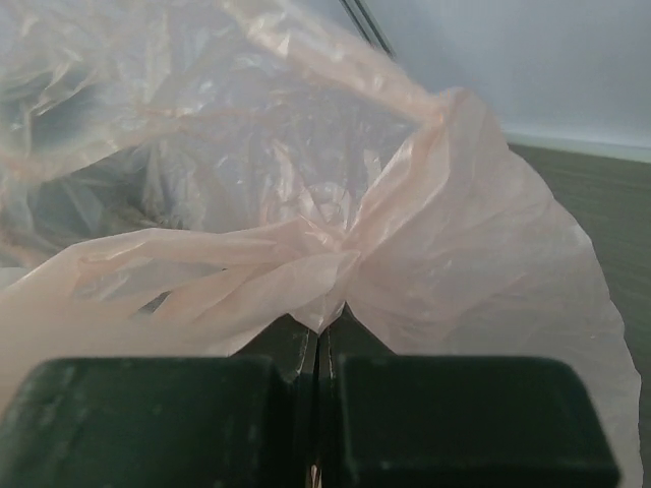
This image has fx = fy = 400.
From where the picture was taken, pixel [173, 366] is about 1.4 inches away.
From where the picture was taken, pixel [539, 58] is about 23.8 inches away.
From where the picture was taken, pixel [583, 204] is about 24.3 inches away.
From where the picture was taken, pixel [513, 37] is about 23.7 inches away.
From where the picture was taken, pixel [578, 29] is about 20.8 inches away.
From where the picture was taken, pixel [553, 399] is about 1.3 inches away.
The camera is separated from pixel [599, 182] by 24.5 inches.
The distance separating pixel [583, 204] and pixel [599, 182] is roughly 1.8 inches.
